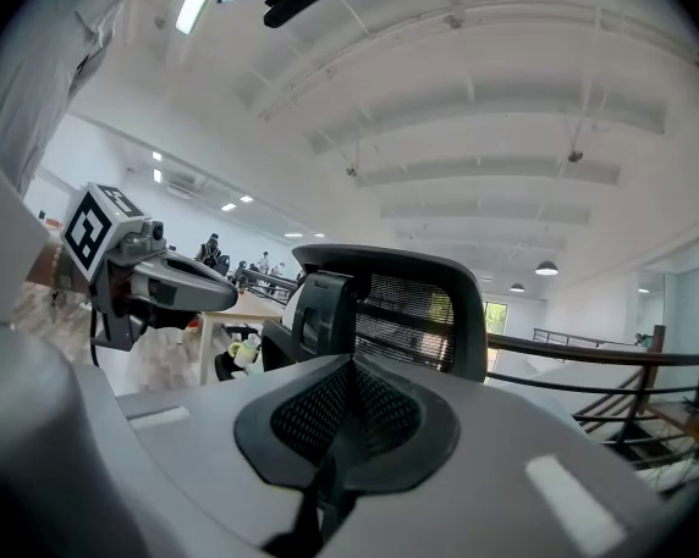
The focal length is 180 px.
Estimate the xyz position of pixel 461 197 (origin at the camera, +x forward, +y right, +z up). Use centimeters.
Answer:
(349.7, 249.5, 179.1)

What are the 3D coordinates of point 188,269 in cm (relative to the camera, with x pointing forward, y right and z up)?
(17.6, -18.7, 0.8)

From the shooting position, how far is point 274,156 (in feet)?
9.34

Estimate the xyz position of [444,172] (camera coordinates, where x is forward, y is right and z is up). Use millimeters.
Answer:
(3022, 1852, 2048)

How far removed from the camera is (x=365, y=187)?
4.12 m

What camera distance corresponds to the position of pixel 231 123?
2.10m

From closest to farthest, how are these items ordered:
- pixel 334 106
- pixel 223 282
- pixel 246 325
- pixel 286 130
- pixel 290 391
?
pixel 290 391, pixel 223 282, pixel 246 325, pixel 334 106, pixel 286 130

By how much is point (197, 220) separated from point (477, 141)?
6.70m

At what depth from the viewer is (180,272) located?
137 mm

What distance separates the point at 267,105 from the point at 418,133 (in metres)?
2.54

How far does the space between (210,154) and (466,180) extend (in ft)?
15.17

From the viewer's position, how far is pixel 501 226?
370.5 centimetres

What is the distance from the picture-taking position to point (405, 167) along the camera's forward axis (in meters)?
3.23

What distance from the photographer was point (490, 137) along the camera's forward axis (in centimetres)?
204.6

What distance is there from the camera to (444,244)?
5169 millimetres

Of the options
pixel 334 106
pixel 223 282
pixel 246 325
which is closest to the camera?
pixel 223 282

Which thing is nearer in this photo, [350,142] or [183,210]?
[350,142]

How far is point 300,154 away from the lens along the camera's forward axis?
315.0 centimetres

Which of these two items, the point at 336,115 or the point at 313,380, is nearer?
the point at 313,380

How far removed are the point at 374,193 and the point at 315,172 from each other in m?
1.52

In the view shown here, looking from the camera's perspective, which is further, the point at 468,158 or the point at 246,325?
the point at 468,158

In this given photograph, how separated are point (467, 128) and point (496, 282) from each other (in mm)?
5173

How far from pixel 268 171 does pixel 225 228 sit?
9.463 feet
